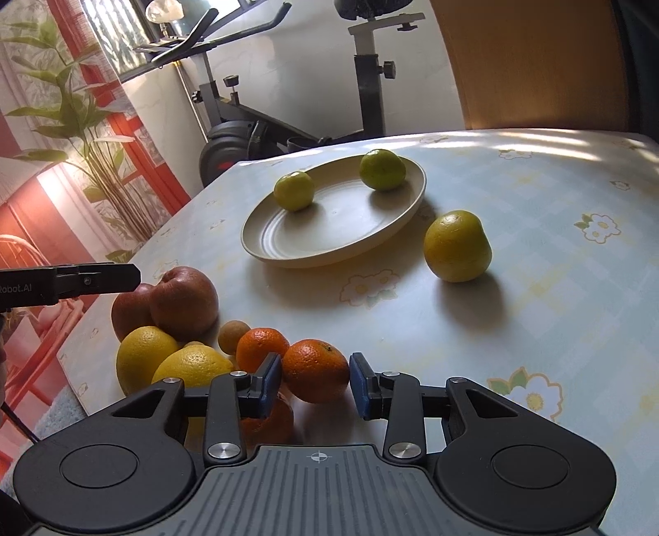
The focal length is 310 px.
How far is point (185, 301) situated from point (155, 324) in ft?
0.131

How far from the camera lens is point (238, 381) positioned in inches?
3.84

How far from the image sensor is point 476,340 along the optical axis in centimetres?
16.4

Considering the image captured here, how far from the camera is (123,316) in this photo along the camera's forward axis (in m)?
0.253

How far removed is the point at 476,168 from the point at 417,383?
0.304m

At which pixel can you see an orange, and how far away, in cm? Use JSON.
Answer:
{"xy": [316, 370], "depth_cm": 13.1}

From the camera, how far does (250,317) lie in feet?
0.849

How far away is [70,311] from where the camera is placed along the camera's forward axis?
24.99 inches

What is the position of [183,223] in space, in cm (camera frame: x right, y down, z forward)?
(-24.1, -11.8, 51.5)

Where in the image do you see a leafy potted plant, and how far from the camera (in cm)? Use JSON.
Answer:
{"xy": [95, 136], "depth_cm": 63.7}

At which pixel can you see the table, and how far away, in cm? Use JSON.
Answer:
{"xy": [536, 313], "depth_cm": 15.6}

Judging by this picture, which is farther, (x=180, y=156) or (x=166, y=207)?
(x=180, y=156)

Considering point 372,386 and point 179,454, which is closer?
point 179,454

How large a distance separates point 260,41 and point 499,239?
1246 mm

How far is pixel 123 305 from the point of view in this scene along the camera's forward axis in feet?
0.838

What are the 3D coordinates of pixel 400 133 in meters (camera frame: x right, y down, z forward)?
(0.321, -0.592, 1.042)

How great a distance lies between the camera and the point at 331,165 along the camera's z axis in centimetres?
37.1

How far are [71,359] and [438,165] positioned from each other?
57.5 cm

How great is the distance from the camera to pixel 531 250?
19.1cm

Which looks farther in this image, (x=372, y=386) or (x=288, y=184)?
(x=288, y=184)
